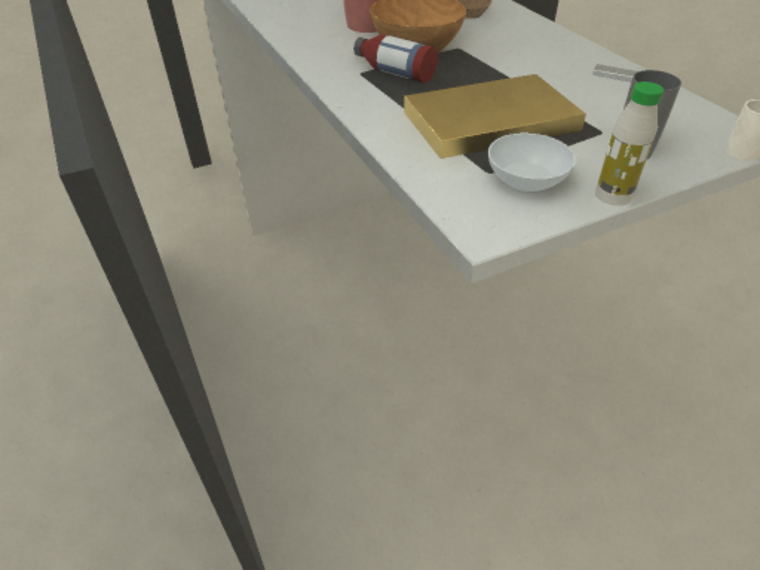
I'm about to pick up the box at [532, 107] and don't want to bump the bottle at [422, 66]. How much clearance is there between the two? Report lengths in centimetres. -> 6.8
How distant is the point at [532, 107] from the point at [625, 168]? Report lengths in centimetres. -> 20.7
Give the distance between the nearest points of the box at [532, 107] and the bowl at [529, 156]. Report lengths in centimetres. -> 2.7
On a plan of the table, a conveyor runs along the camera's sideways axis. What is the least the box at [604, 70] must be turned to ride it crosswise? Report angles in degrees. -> 62
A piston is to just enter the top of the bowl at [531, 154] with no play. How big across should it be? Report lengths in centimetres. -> 10.2
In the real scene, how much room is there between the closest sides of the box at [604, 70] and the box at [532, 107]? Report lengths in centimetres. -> 12.2
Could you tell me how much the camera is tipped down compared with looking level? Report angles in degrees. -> 44
